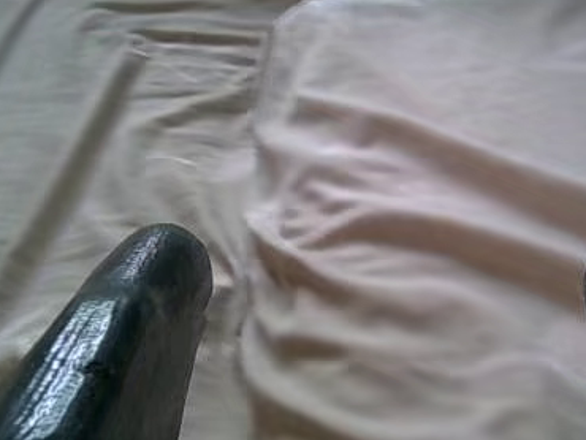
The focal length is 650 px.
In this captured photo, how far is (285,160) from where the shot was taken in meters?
0.453

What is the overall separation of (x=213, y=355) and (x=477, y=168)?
210mm

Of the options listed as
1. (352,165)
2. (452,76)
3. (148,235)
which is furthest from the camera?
(452,76)

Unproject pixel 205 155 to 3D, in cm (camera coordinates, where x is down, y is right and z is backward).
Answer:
(-5.9, -8.1, -60.4)

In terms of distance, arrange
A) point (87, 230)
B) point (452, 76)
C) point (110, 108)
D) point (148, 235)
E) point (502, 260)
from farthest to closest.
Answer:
1. point (110, 108)
2. point (87, 230)
3. point (452, 76)
4. point (502, 260)
5. point (148, 235)

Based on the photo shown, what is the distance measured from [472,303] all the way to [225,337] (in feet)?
0.625

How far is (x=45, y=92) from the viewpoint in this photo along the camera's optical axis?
0.695 m

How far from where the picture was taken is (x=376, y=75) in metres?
0.489

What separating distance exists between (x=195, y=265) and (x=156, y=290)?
0.018 metres

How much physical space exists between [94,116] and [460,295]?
1.521 ft

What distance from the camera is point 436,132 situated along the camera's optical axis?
40.9 centimetres

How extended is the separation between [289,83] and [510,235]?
0.868ft

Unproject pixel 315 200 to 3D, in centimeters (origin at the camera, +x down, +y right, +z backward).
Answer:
(-1.2, 1.5, -40.2)

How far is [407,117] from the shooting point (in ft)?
1.400

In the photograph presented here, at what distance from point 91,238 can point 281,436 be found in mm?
290

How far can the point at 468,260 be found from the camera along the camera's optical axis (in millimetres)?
327

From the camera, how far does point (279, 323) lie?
34.8 centimetres

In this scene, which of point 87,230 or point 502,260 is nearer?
point 502,260

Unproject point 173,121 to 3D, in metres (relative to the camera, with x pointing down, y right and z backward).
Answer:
(-0.098, -0.117, -0.644)

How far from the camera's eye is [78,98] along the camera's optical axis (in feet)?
2.234

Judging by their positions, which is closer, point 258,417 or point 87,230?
point 258,417

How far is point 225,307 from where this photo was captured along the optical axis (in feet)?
1.484

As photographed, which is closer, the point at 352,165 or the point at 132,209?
the point at 352,165
